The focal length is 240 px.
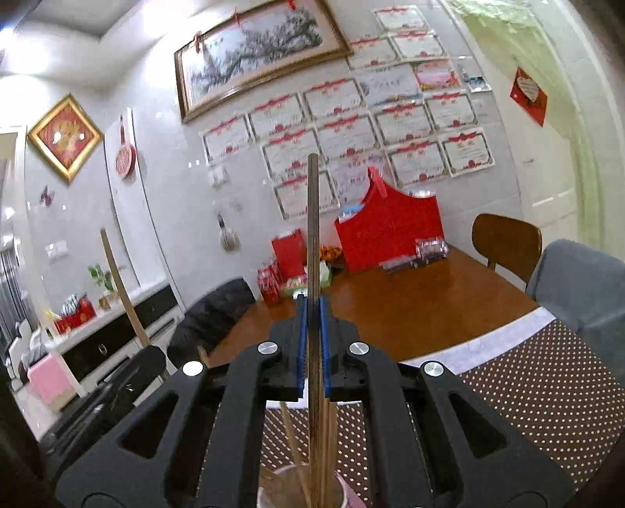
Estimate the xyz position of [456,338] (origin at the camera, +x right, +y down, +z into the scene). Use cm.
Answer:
(27.2, 18.7, 37.5)

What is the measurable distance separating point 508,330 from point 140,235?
1.77 meters

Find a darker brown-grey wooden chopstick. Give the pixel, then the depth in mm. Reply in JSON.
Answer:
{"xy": [312, 235], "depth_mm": 136}

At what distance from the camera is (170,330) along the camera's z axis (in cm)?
117.3

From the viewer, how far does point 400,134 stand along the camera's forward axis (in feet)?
3.19

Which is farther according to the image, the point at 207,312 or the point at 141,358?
the point at 207,312

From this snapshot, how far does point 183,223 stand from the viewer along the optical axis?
1224mm

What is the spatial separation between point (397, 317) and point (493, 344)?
0.832 feet

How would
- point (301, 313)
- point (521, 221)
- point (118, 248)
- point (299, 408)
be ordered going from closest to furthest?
point (301, 313) → point (299, 408) → point (521, 221) → point (118, 248)

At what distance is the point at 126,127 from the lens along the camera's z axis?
111.2 centimetres

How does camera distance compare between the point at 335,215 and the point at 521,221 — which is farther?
the point at 335,215

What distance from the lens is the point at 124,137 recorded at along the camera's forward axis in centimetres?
112.2

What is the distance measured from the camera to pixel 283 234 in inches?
45.01

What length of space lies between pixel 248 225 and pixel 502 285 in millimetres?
1081

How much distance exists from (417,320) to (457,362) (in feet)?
0.57

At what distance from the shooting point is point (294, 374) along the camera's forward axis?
0.07m

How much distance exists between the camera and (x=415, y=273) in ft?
2.37

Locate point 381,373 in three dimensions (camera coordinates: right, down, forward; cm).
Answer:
(2.1, 4.2, 6.5)
